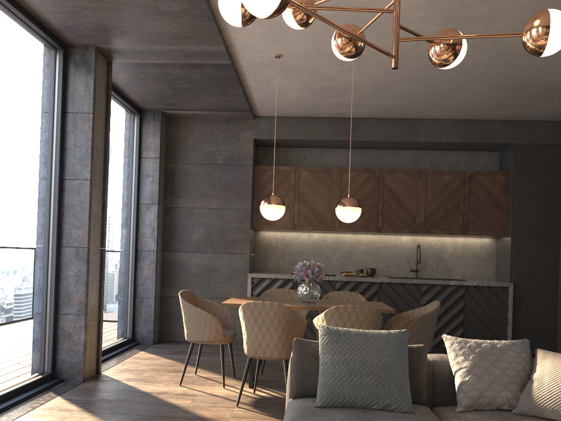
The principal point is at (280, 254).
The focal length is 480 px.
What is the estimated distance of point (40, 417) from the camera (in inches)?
133

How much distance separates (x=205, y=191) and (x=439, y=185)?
3132 mm

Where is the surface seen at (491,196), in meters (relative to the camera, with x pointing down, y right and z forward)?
(-0.77, 2.79, 6.41)

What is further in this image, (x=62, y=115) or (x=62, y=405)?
(x=62, y=115)

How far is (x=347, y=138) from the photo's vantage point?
6400 millimetres

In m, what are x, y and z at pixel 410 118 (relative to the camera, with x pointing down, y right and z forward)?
(-1.79, 1.70, 6.33)

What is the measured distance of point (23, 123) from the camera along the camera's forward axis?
12.4ft

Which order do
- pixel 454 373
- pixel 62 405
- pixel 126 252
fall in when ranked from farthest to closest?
pixel 126 252 > pixel 62 405 > pixel 454 373

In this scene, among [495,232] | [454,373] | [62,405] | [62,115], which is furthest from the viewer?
[495,232]

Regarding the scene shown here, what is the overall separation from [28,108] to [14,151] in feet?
1.33

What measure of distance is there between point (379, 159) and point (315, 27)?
3.15 meters

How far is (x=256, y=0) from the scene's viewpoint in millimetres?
1650

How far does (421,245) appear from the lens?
6805 millimetres

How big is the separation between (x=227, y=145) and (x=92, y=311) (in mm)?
3008

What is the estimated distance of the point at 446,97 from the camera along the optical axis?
5.51m

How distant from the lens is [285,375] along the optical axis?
3727 millimetres

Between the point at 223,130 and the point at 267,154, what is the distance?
0.76 meters

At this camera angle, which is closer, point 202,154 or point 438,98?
point 438,98

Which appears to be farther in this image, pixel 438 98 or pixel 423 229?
pixel 423 229

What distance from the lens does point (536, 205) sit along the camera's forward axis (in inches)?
245

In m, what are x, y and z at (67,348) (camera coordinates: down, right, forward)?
(0.83, -1.89, 4.30)

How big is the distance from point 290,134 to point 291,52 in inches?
79.9

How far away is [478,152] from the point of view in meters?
6.77
